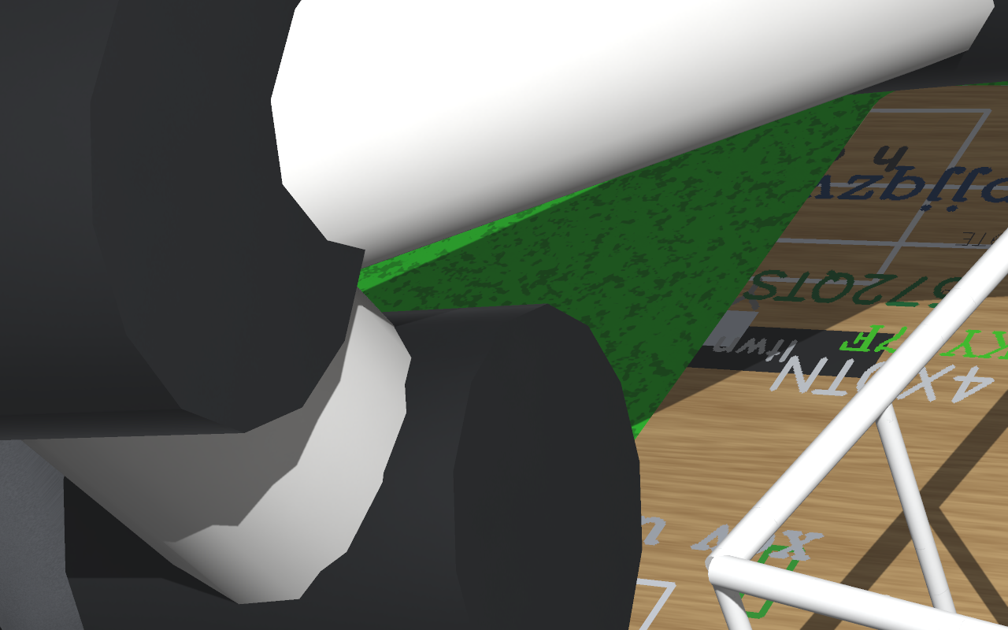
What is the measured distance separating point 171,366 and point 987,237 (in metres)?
0.527

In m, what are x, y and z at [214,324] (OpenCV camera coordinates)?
(-0.059, 0.002, 0.575)

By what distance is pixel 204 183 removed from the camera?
0.574m

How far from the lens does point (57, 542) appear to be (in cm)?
93.2

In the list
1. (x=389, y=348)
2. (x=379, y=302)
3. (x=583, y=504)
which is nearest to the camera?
(x=389, y=348)

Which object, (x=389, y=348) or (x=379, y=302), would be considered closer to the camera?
(x=389, y=348)

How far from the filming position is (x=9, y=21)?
1.842 feet

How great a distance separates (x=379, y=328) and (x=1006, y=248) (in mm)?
149

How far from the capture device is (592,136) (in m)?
0.647

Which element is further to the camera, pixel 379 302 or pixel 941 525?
pixel 379 302

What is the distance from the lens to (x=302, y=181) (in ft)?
1.976

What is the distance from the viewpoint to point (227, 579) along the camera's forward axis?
0.678 metres

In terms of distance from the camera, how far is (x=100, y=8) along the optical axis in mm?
552

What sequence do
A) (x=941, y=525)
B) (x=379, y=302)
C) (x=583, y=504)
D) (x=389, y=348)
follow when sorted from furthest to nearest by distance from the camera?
(x=379, y=302) → (x=941, y=525) → (x=583, y=504) → (x=389, y=348)

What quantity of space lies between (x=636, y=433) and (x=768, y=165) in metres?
0.169

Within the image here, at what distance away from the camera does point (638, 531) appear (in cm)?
74.6

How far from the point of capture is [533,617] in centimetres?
69.2

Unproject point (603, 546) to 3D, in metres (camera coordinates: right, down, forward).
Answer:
(0.026, 0.059, 0.727)

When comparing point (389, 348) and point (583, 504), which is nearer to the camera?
point (389, 348)

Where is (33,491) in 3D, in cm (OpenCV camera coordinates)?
(-15.3, 5.7, 92.2)

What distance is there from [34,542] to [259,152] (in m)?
0.367

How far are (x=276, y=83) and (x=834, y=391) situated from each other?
420mm

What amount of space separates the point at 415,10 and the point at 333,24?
2.0 centimetres
